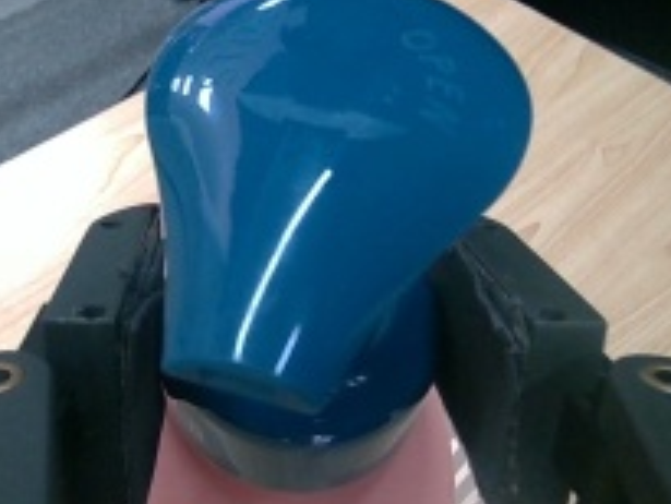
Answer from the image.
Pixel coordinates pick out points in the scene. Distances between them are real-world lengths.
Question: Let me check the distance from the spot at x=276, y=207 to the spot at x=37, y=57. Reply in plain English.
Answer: Approximately 1565 millimetres.

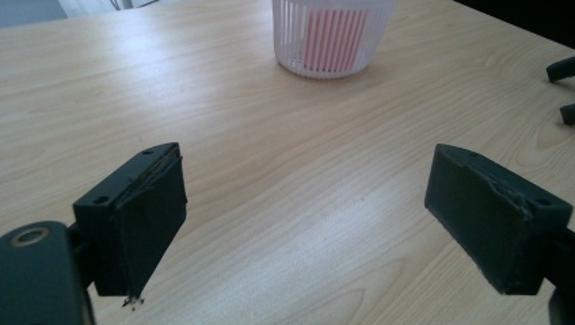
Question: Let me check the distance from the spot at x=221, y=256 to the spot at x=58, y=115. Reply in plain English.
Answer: Approximately 219 millimetres.

